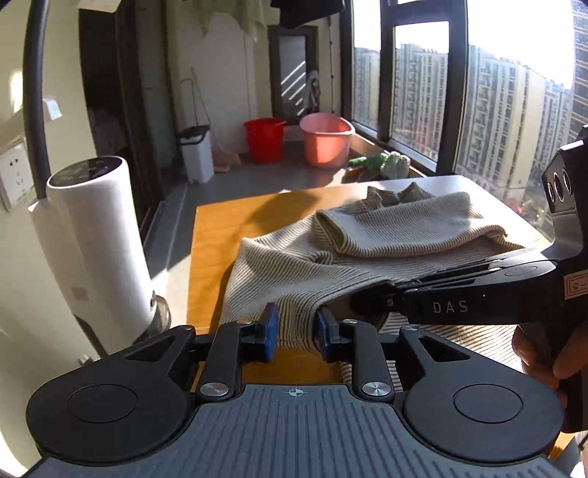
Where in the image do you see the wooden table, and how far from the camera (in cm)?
(228, 228), 40.4 cm

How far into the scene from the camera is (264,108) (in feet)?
7.203

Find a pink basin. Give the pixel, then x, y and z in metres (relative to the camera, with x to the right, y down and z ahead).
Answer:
[326, 140], at (0.219, -0.728, 1.858)

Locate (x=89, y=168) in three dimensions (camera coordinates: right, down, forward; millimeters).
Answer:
(-241, -87, 244)

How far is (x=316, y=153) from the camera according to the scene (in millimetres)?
1958

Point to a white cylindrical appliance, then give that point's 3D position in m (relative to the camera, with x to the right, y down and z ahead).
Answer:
[99, 235], at (-0.215, -0.007, 0.245)

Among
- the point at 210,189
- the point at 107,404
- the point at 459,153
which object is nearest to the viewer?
the point at 107,404

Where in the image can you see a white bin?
[197, 153]

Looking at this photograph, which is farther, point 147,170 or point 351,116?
point 351,116

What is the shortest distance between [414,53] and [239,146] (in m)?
1.597

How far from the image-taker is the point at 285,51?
6.413ft

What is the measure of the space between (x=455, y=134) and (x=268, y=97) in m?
1.623

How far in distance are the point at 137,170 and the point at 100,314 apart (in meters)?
1.316

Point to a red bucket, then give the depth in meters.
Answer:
[264,140], 2.010 meters

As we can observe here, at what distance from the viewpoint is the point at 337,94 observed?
222.8cm

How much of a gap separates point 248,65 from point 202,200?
4.141ft

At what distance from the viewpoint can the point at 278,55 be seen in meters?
1.960

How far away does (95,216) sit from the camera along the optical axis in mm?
231

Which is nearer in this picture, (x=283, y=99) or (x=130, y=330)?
(x=130, y=330)

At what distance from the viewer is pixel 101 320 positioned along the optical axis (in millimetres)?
297

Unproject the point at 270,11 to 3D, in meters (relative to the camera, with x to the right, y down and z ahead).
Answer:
(-0.214, -1.941, 1.689)

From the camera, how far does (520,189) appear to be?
0.886 metres
